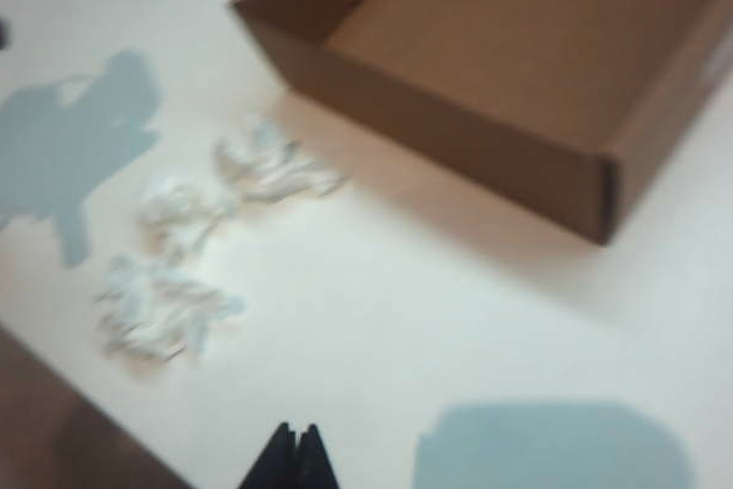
Euclidean distance, fingertips → the box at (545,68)?
a: 13.0cm
b: 7.3cm
c: 23.1cm
=> c
